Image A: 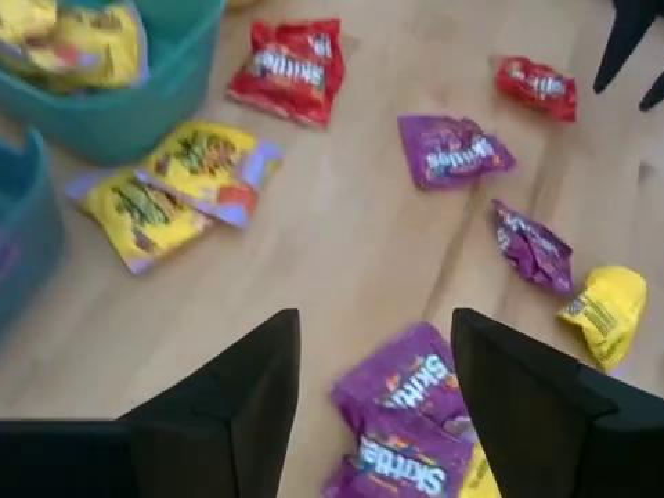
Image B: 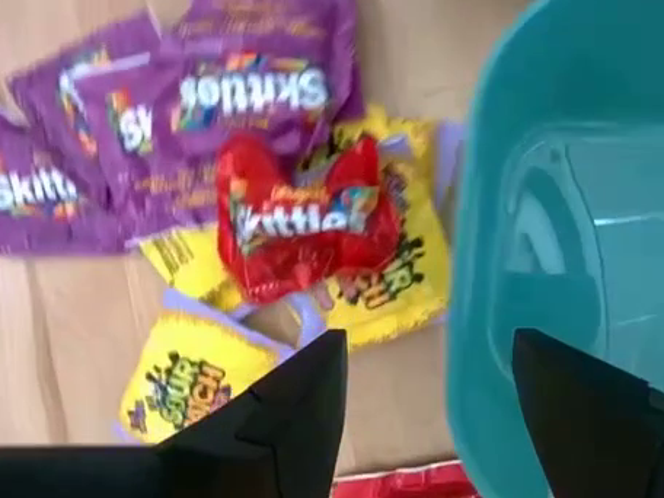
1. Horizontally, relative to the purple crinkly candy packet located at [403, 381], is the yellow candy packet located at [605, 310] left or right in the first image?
Right.
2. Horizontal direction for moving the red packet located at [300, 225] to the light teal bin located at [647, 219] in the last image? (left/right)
Right.
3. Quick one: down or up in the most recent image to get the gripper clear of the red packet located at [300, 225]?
Down.
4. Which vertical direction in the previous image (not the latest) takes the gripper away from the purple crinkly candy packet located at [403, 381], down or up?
Up.
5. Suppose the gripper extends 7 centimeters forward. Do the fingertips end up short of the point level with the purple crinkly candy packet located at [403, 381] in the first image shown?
Yes.
